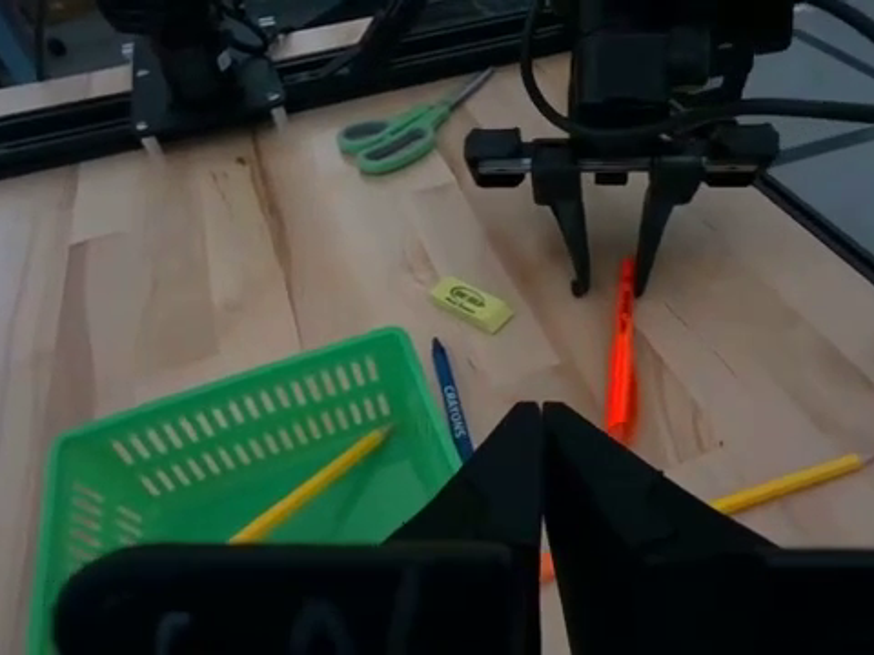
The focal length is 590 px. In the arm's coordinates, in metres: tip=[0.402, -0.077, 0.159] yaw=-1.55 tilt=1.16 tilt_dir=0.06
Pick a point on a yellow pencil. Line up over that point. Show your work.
Yellow pencil: pixel (312, 483)
Spot straight below the gripper: below the picture
Gap right in the picture: about -0.102 m
Gap up in the picture: about 0.075 m
Picture right, in the arm's axes = (cos(yaw), sin(yaw)) = (cos(-1.55), sin(-1.55)) = (0.021, -1.000)
Picture up, in the arm's axes = (-sin(yaw), cos(yaw)) = (1.000, 0.021)
Move = gap right * picture right + gap up * picture up = -0.102 * (0.021, -1.000) + 0.075 * (1.000, 0.021) = (0.073, 0.104) m
Target = tip + move = (0.402, -0.077) + (0.073, 0.104) = (0.475, 0.027) m
Distance to move = sqrt(0.073^2 + 0.104^2) = 0.127 m
Lined up before the move (within 0.02 m)? 0.127 >= 0.02, so no
